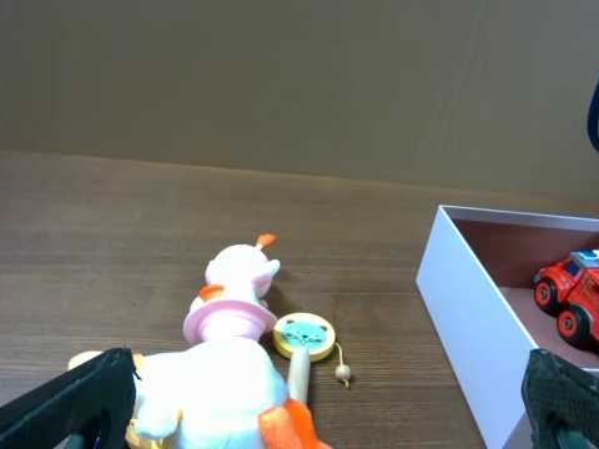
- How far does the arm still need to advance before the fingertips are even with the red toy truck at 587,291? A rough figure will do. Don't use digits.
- twenty-three centimetres
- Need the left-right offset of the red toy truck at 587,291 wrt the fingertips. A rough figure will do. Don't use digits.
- right by twenty-three centimetres
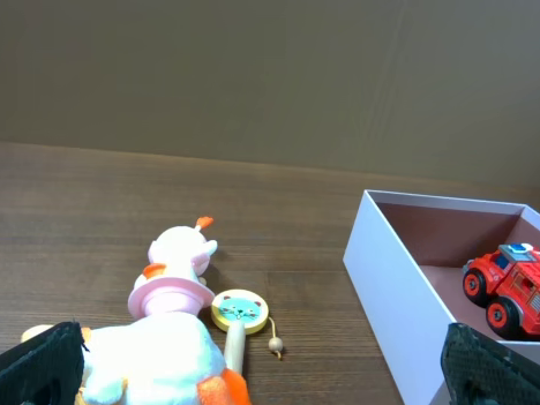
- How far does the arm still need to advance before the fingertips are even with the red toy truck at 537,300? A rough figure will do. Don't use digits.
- nineteen centimetres
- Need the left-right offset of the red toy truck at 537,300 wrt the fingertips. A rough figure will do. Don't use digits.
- right by twenty-four centimetres
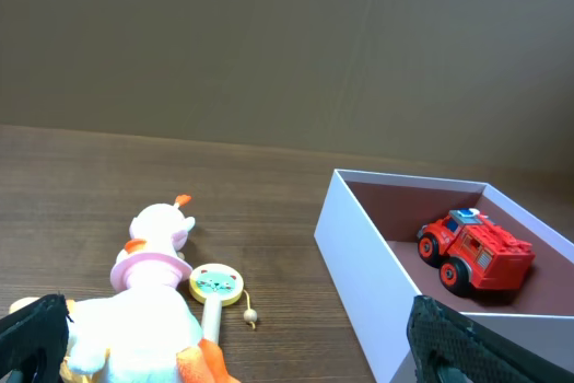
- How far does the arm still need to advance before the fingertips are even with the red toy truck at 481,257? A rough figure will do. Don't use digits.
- twenty centimetres
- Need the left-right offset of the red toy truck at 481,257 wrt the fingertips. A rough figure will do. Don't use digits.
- right by twenty-three centimetres
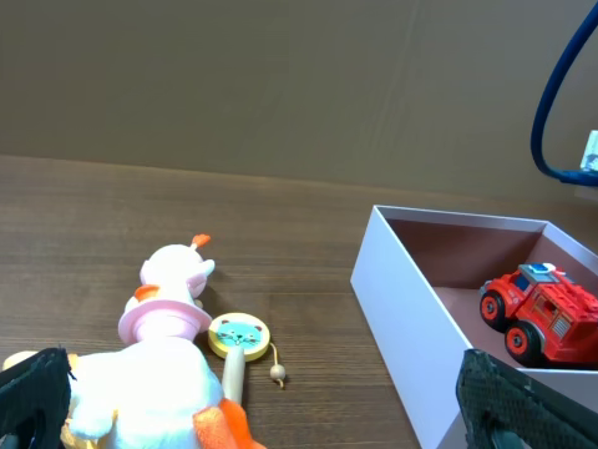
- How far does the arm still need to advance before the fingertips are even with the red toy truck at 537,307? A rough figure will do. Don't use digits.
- twenty-one centimetres
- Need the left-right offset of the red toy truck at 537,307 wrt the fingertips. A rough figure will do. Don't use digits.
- right by twenty-three centimetres
